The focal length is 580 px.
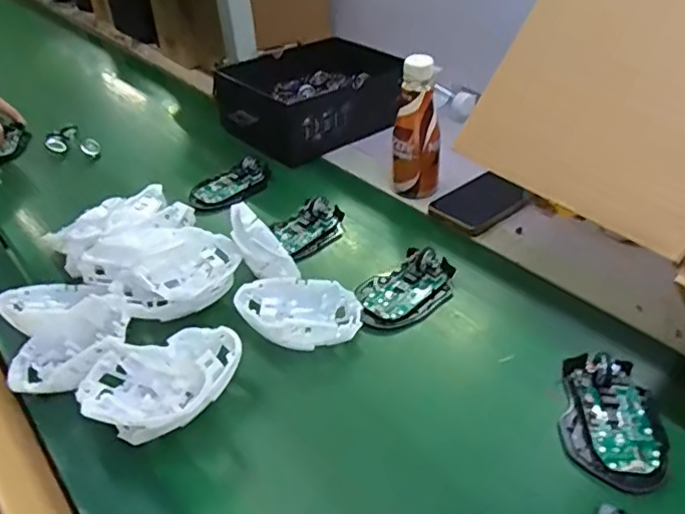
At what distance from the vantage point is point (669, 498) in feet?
1.30

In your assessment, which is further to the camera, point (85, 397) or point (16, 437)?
point (16, 437)

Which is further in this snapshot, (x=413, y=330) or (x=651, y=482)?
(x=413, y=330)

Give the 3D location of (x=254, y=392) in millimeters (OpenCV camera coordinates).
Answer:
(-75, 115, 491)

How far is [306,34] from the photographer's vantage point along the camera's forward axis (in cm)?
102.2

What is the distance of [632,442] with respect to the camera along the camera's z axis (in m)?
0.42

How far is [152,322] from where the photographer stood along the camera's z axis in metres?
0.54

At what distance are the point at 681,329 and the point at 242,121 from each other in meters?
0.58

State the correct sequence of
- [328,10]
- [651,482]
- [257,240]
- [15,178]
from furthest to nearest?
[328,10], [15,178], [257,240], [651,482]

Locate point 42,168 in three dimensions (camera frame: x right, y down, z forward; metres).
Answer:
(-0.460, -0.136, 0.884)

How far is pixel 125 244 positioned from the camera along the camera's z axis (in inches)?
21.68

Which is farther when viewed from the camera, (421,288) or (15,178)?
(15,178)

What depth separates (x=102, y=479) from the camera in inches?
16.52

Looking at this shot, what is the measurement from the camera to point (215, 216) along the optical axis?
69.2 centimetres

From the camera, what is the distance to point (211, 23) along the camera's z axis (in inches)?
37.55

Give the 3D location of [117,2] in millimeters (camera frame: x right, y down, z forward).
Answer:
(-451, -510, 1157)

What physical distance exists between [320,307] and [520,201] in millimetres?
291

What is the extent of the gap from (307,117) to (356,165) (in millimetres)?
91

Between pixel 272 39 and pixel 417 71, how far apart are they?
424 mm

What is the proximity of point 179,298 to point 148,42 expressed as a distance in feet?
2.79

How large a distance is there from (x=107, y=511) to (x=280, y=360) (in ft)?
0.57

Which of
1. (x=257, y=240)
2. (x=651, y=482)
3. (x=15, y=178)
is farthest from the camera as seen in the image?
(x=15, y=178)

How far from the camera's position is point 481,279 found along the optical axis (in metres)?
0.58
